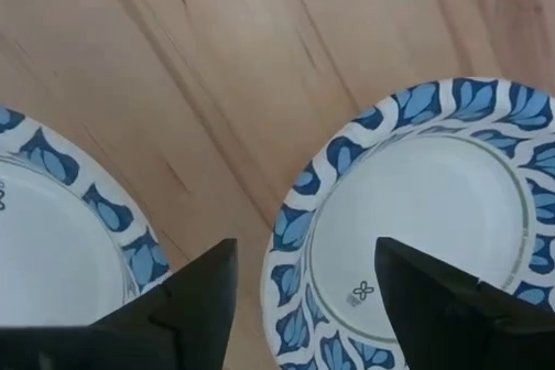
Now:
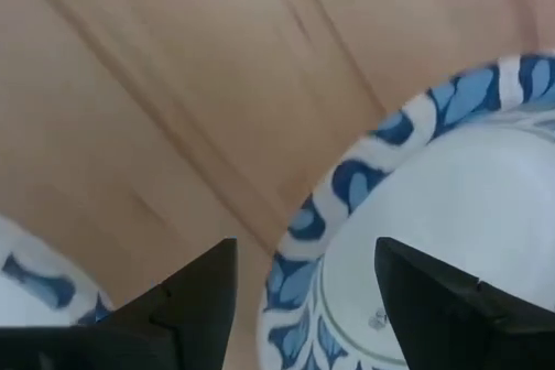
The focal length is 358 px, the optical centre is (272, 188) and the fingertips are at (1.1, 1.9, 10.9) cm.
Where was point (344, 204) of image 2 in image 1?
[334, 170]
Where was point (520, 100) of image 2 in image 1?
[454, 108]
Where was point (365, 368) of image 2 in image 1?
[342, 336]
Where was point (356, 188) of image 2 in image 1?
[342, 159]
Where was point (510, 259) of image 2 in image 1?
[462, 249]
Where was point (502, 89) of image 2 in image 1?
[441, 98]
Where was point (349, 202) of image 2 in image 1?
[338, 169]
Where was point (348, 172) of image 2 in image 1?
[337, 145]
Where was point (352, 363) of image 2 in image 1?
[332, 330]
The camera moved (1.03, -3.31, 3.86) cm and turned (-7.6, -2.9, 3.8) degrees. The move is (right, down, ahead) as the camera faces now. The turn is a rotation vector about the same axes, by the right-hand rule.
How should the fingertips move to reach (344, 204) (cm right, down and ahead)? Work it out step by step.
Same point in image 1: (334, 170)
Lens distortion: small
With the camera's turn undone = (334, 170) rotated by (7.6, 2.9, -3.8) degrees = (351, 117)
Parallax in y = 117 - 204 = -87 px
Pixels from centre = 117 - 188 = -71 px
Depth = (focal length * move down - pixels from centre * move ahead) / parallax = (358 * (-3.31) - (-71) * 3.86) / (-87) = (-1184.98 - (-274.06)) / (-87) = -910.92 / (-87) = 10.5 cm
Right of the camera = (x - centre x) * depth / focal length = (344 - 272) * 10.5 / 358 = 2.1 cm
Down from the camera = (y - centre y) * depth / focal length = (204 - 188) * 10.5 / 358 = 0.5 cm
Offset = (right, down, depth) - fingertips = (2.1, 0.5, 10.5) - (1.1, 1.9, 10.9) = (1.0, -1.4, -0.4) cm
Would closing now pinch that exact spot? maybe
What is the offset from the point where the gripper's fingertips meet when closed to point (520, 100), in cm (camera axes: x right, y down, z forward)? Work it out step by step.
Same point in image 1: (454, 108)
Lens distortion: small
With the camera's turn undone = (454, 108) rotated by (7.6, 2.9, -3.8) degrees = (478, 40)
Parallax in y = 40 - 100 = -60 px
Pixels from centre = 40 - 188 = -148 px
Depth = (focal length * move down - pixels from centre * move ahead) / parallax = (358 * (-3.31) - (-148) * 3.86) / (-60) = (-1184.98 - (-571.28)) / (-60) = -613.7 / (-60) = 10.2 cm
Right of the camera = (x - centre x) * depth / focal length = (520 - 272) * 10.2 / 358 = 7.1 cm
Down from the camera = (y - centre y) * depth / focal length = (100 - 188) * 10.2 / 358 = -2.5 cm
Offset = (right, down, depth) - fingertips = (7.1, -2.5, 10.2) - (1.1, 1.9, 10.9) = (6.0, -4.4, -0.7) cm
Would closing now pinch that exact spot? no
